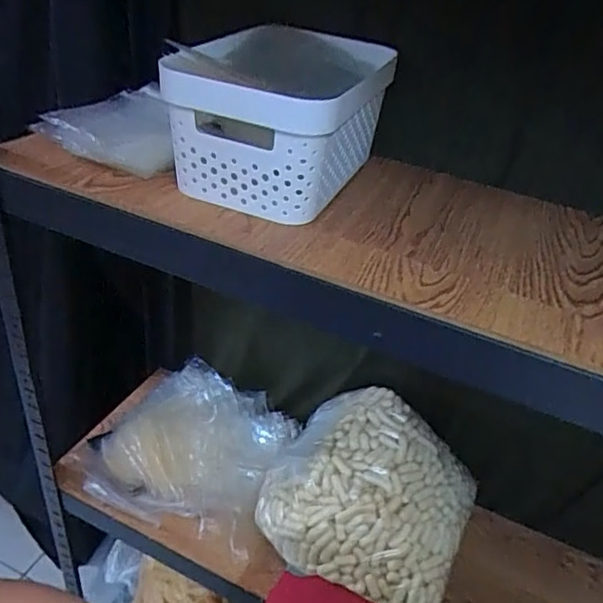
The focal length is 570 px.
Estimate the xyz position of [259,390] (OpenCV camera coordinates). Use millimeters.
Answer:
(-74, 158, 1018)

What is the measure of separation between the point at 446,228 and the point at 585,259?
0.464ft

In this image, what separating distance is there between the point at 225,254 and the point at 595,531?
0.729m

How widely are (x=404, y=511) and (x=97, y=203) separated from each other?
0.498 metres

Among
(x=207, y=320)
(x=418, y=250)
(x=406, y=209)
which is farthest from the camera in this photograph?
(x=207, y=320)

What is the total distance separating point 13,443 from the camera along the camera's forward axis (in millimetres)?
1442

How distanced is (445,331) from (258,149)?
0.757ft

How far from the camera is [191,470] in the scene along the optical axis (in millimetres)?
848

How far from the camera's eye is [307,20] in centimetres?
66.0

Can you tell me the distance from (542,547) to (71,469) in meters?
0.733

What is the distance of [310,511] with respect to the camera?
2.276ft

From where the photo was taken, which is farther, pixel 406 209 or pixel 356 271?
pixel 406 209

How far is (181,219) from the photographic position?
0.526m

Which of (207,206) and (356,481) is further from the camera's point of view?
(356,481)

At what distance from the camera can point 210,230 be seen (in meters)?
0.505

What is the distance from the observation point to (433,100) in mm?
624

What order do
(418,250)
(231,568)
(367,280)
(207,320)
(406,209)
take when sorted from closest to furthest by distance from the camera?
1. (367,280)
2. (418,250)
3. (406,209)
4. (231,568)
5. (207,320)

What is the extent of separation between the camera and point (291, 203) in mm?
533

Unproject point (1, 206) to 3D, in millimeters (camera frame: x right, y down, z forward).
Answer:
(-312, -99, 592)

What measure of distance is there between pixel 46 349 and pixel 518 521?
0.806 meters

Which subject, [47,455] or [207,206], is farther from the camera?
[47,455]

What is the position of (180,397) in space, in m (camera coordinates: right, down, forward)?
(-0.205, 0.163, 0.967)

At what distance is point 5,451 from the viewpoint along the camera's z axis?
1445 mm
